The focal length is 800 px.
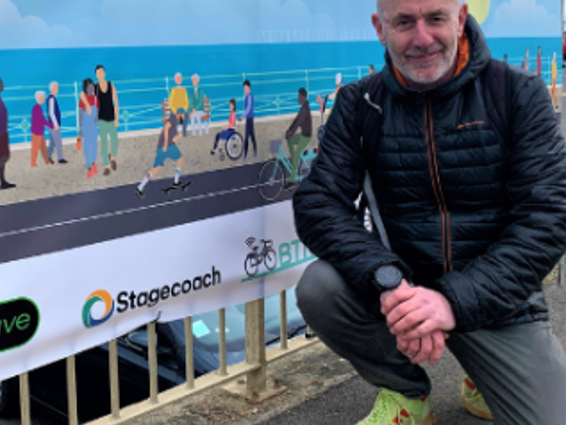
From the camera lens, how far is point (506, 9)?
5.04 meters

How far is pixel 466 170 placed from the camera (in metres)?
3.04

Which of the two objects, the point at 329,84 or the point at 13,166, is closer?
the point at 13,166

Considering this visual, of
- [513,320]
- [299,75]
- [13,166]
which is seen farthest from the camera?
[299,75]

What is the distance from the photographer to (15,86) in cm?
252

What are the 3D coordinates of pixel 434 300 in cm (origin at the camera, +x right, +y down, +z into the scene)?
(50, 29, 281)

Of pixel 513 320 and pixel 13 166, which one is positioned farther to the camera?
pixel 513 320

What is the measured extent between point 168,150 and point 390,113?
0.87 m

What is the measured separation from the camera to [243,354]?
4.21 metres

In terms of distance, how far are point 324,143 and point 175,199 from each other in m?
0.63

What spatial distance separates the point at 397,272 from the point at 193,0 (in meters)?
1.31

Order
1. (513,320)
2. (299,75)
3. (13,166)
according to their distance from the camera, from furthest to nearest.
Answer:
(299,75)
(513,320)
(13,166)

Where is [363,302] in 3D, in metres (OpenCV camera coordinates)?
(0.29, 0.33, 3.11)

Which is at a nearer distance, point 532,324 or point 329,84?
point 532,324

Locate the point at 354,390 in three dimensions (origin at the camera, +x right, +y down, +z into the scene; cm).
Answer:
(32, 82, 388)

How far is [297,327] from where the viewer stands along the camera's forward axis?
4.54 m

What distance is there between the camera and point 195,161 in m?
3.27

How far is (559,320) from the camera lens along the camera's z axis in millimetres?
4871

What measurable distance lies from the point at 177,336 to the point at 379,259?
152cm

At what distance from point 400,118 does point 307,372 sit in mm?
1579

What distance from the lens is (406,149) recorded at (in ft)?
10.1

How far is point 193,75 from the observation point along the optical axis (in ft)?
10.5

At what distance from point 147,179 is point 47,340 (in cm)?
71
